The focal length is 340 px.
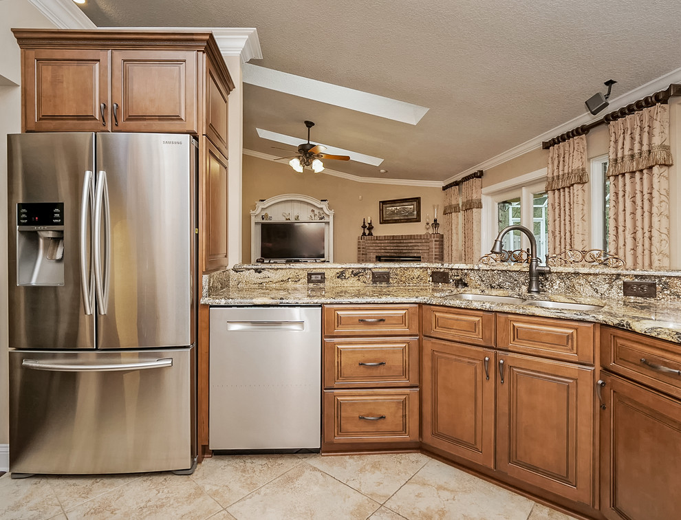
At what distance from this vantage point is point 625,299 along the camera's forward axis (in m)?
1.72

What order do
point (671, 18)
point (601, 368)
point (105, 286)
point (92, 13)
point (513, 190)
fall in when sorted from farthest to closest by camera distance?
point (513, 190) > point (92, 13) > point (671, 18) > point (105, 286) > point (601, 368)

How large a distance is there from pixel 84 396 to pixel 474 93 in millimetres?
3483

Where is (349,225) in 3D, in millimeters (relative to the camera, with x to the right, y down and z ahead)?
(182, -719, 7148)

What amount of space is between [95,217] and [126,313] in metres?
0.48

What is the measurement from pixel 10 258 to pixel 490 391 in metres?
2.39

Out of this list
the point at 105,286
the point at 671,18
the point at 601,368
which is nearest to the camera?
the point at 601,368

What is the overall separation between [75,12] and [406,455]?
3321 mm

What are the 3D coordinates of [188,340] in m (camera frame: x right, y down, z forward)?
(-0.77, 0.40, 1.71)

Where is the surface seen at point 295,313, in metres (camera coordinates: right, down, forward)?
(-0.25, 0.29, 1.84)

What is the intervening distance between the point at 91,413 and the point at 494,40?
3188 millimetres

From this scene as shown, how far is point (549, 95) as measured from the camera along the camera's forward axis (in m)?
2.91

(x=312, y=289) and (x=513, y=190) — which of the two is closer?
(x=312, y=289)

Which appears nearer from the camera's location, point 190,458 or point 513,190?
point 190,458

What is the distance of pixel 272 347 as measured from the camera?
184cm

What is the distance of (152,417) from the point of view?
1.69 m

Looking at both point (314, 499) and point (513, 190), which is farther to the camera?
point (513, 190)

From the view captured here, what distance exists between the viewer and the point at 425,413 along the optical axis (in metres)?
1.86

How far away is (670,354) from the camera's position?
1.09 metres

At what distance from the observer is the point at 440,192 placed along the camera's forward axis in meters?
6.44

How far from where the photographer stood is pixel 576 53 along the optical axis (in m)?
2.29

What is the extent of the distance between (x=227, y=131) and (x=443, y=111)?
2147 millimetres

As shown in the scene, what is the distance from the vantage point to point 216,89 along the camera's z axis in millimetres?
2037
